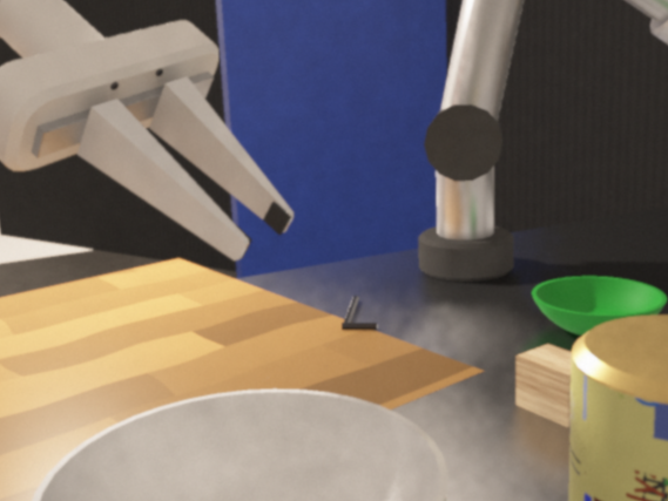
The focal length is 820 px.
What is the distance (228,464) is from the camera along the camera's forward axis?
0.393 metres

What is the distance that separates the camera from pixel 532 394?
477 mm

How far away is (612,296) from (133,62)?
400 millimetres

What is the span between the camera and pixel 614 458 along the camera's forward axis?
0.864 feet

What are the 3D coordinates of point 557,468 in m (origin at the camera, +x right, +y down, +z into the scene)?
(0.113, 0.111, 0.417)

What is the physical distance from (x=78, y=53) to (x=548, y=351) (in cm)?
31.7

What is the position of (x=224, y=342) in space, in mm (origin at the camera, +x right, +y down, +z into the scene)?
(-82, 69, 616)

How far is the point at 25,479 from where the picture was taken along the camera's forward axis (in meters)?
0.432

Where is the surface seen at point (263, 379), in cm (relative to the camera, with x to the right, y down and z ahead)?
(-4.7, 8.6, 54.4)

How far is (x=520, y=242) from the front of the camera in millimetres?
864

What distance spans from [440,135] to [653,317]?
0.425 metres

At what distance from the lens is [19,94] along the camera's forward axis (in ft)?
1.329

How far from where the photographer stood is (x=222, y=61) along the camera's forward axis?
108.37 inches

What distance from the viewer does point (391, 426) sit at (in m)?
0.369

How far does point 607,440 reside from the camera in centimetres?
26.5
